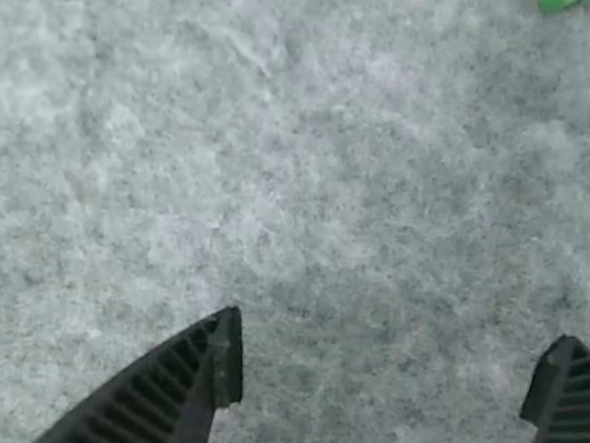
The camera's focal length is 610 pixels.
I want to know how far the surface at x=268, y=226 is from the surface at x=125, y=102. -> 4.1 centimetres
I want to know how far the surface at x=56, y=331 is from the surface at x=0, y=165. -> 3.7 centimetres
I want to know how far the surface at x=363, y=183 is from the surface at x=410, y=52. -> 3.2 centimetres
So how far away from us is the surface at x=0, y=165 in this picture? -> 12.8 centimetres
Report the depth value at the surface at x=268, y=226. -> 13.8 centimetres
Has the surface at x=410, y=52 got more than 20 centimetres of space between it and the camera? -> No
